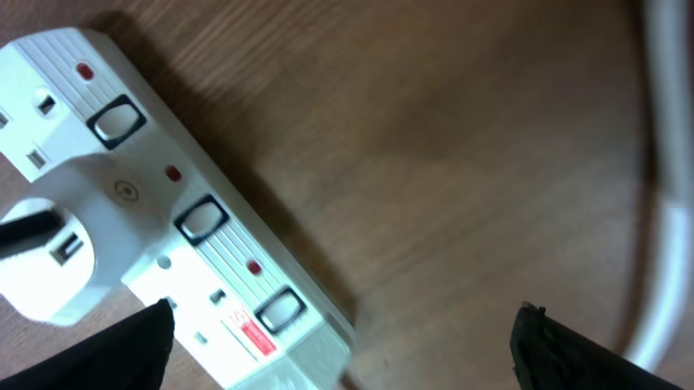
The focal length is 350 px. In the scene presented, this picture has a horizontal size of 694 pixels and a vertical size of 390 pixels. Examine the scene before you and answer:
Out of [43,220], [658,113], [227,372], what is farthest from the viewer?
[227,372]

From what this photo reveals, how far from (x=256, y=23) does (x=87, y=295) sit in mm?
126

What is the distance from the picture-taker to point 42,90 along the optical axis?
0.14 m

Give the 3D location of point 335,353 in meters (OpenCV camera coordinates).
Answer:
(-0.004, 0.076, 0.166)

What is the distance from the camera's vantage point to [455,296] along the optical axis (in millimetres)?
170

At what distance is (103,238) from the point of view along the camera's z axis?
0.12 meters

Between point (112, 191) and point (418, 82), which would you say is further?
point (418, 82)

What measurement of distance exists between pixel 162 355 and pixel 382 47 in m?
0.13

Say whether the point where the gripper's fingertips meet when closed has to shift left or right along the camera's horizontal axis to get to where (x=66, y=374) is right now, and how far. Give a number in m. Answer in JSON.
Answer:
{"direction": "left", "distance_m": 0.047}

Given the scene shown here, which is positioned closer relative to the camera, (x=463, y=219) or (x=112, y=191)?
(x=112, y=191)

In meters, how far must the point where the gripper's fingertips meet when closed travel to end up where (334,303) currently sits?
0.09

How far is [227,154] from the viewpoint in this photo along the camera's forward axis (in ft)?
0.55

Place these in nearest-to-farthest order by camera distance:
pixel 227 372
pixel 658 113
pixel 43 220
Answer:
pixel 43 220 < pixel 658 113 < pixel 227 372

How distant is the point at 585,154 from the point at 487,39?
63mm

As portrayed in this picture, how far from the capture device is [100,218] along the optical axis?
119mm

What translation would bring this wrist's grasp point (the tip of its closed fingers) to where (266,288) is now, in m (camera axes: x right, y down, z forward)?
(-0.035, 0.008, 0.063)

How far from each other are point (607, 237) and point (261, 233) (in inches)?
6.09

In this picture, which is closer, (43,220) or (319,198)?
(43,220)

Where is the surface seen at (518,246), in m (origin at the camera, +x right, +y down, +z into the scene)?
(0.080, 0.024, 0.160)

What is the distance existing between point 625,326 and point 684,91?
10.6cm

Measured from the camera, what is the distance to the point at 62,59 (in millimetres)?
143

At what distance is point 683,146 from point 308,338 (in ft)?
0.58

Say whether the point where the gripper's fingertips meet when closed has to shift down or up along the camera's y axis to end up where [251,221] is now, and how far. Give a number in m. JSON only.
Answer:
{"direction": "up", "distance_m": 0.022}

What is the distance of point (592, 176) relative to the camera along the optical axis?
0.15 m

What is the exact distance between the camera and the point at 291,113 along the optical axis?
15.8 cm

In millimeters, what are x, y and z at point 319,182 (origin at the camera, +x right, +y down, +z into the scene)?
(-11, -5, 164)

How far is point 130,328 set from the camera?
0.08 meters
